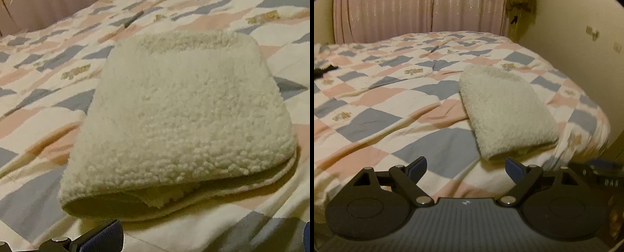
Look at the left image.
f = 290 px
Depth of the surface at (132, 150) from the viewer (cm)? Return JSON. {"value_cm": 27.5}
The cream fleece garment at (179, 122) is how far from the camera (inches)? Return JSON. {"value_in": 11.4}
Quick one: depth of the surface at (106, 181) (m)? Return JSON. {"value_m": 0.261}
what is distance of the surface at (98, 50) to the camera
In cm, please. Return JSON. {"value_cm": 78.5}
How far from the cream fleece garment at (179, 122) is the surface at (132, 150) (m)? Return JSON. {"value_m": 0.054}
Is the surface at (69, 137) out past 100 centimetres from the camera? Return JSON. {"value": false}
